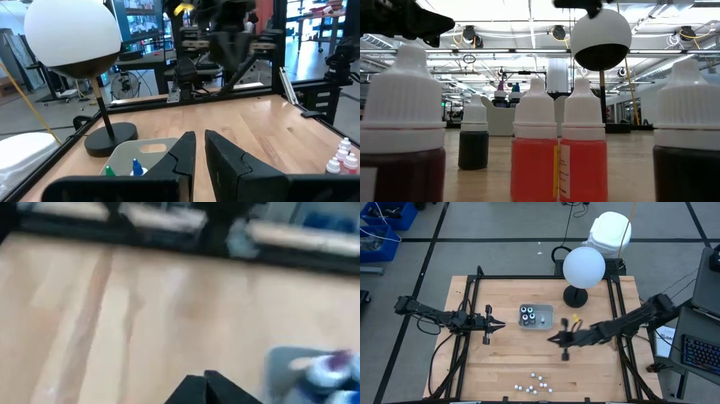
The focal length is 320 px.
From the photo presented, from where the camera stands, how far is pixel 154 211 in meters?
0.671

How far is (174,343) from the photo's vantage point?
1.347 feet

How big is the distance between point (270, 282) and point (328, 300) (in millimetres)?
104

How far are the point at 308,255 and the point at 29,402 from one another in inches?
21.58

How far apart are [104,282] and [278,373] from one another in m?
0.286

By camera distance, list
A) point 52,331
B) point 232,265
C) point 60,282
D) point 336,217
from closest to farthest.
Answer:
point 52,331, point 60,282, point 232,265, point 336,217

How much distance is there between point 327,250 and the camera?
0.659m

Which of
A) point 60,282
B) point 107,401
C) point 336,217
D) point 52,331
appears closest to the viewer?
point 107,401

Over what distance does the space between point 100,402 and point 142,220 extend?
0.385 m

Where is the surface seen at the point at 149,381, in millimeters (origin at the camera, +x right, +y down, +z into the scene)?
(-35, 91, 357)

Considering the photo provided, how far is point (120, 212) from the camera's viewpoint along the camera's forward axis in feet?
1.753

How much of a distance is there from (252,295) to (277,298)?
42mm

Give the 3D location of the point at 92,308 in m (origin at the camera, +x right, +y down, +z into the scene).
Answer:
(-0.121, 0.008, 0.437)

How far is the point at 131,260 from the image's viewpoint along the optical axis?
1.779 ft

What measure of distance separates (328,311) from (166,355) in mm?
298

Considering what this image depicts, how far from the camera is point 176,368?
0.381m

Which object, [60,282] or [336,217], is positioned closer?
[60,282]

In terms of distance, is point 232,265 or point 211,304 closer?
point 211,304

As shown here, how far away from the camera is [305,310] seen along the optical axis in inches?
20.35

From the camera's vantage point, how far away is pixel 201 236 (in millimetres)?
587

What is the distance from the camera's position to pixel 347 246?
694mm

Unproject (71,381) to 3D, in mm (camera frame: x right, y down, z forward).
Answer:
(-120, 87, 340)

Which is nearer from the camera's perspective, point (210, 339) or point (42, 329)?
point (42, 329)
